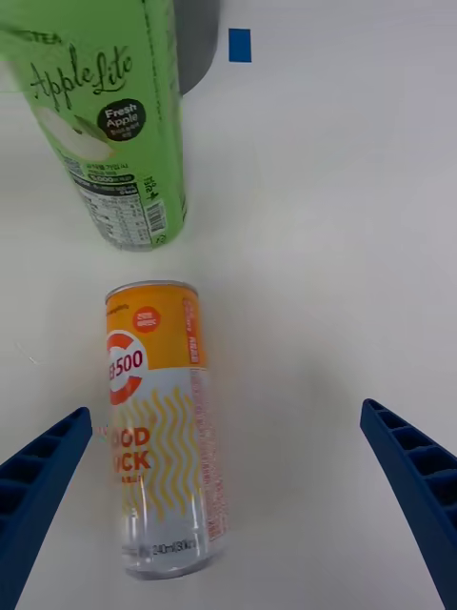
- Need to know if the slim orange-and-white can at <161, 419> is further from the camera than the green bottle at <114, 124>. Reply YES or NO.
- YES.
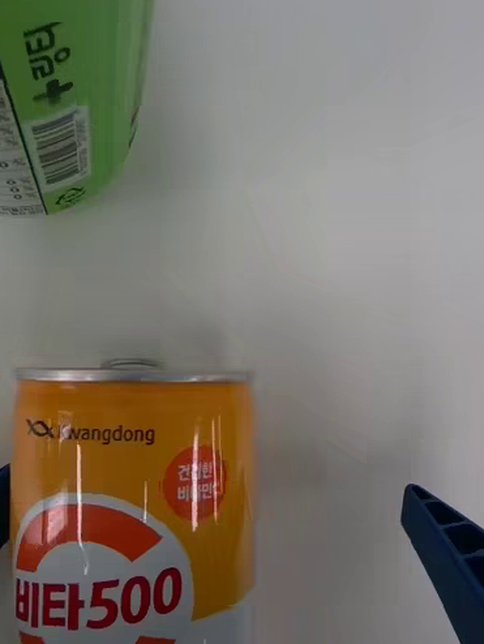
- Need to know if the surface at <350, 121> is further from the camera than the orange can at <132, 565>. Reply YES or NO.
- YES.
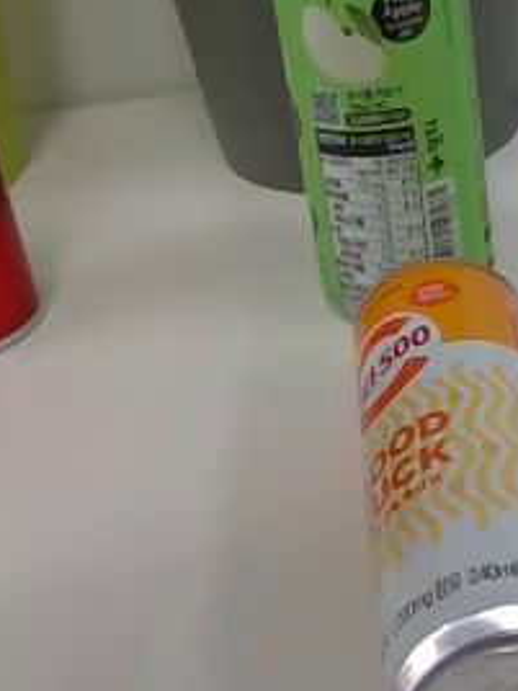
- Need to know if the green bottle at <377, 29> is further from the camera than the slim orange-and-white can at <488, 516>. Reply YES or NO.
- YES.
